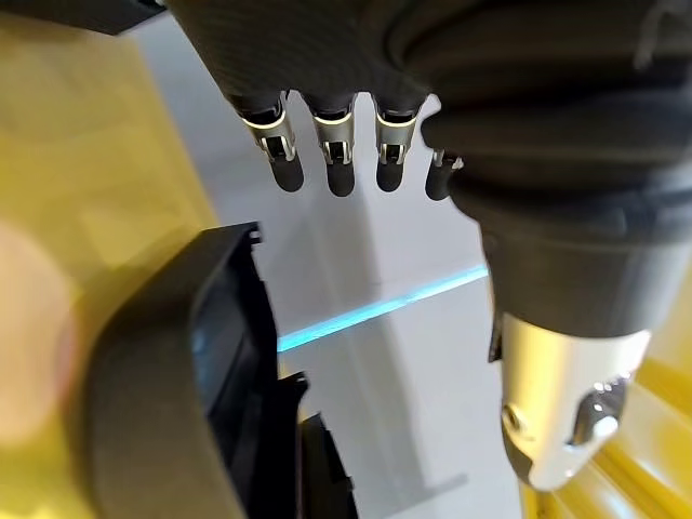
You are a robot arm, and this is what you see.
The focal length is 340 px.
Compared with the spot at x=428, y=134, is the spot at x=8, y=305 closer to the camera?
nope
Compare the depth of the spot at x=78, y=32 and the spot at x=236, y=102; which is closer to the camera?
the spot at x=236, y=102
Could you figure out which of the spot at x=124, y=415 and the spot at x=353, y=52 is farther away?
the spot at x=124, y=415
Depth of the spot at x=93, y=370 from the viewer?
roughly 113mm
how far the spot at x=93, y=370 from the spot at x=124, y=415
roughly 23mm
